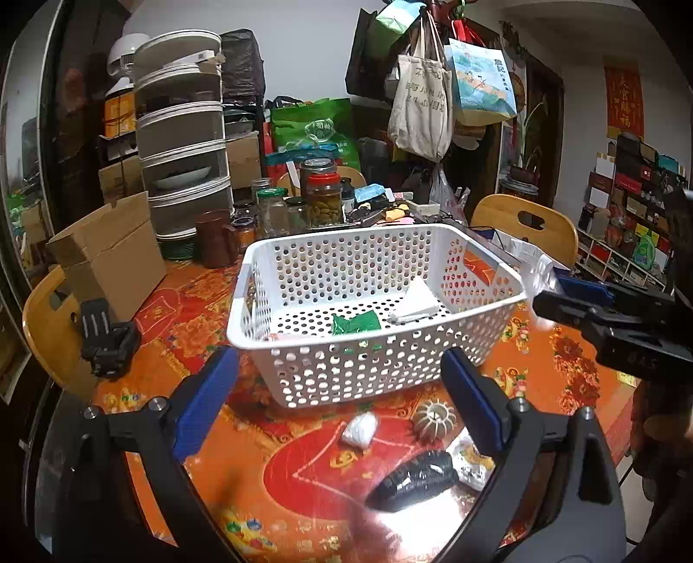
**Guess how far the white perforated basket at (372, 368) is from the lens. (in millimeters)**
230 millimeters

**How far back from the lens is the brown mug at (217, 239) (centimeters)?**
51.9 centimeters

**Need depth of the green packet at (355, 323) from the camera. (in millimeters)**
358 millimeters

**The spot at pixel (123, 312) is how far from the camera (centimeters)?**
35.7 centimeters

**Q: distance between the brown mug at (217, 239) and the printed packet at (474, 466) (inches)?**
22.6 inches

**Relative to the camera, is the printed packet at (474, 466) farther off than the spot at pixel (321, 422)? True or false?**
false

